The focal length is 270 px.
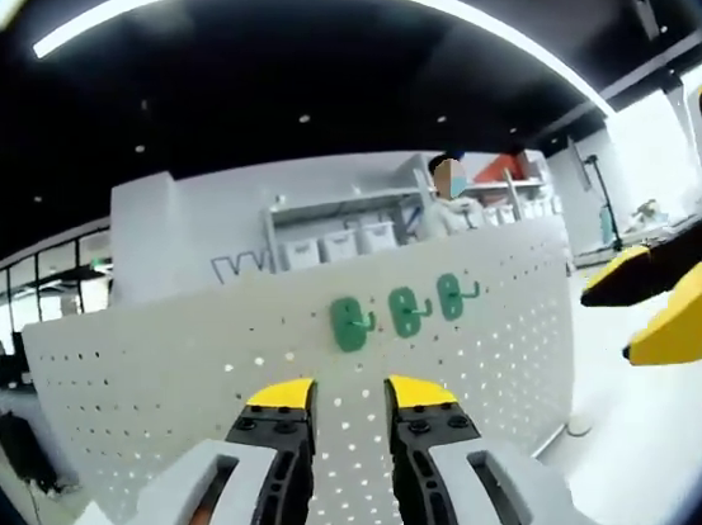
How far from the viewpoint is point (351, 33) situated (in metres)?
1.453

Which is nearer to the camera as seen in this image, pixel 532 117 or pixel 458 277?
pixel 458 277

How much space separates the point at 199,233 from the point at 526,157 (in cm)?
496.7

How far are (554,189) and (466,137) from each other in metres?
2.142

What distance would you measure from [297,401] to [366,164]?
3.222 meters

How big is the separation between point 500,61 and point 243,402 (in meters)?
3.233

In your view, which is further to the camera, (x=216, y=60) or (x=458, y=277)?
(x=216, y=60)

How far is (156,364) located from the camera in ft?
0.549

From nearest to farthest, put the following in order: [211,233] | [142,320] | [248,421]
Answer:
1. [248,421]
2. [142,320]
3. [211,233]

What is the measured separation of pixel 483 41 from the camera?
5.355ft

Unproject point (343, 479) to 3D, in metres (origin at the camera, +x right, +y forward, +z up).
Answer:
(-0.006, 0.196, -0.208)

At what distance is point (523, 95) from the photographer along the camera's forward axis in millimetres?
2456

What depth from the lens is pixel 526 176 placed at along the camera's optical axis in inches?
145.83

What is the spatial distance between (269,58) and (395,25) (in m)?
0.987

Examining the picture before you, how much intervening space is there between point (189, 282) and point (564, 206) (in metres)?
5.640

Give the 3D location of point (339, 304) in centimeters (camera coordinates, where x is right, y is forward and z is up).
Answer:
(-0.9, 21.7, -3.4)

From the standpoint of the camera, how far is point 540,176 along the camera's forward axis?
11.581ft

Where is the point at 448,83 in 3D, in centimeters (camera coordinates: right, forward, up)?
(101.0, 217.7, 181.8)

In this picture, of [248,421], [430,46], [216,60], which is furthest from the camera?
[430,46]

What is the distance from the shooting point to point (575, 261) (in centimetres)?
313.9

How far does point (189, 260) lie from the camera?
2.372 meters

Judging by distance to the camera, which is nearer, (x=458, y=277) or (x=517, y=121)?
(x=458, y=277)

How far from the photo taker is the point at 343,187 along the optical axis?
2939 millimetres
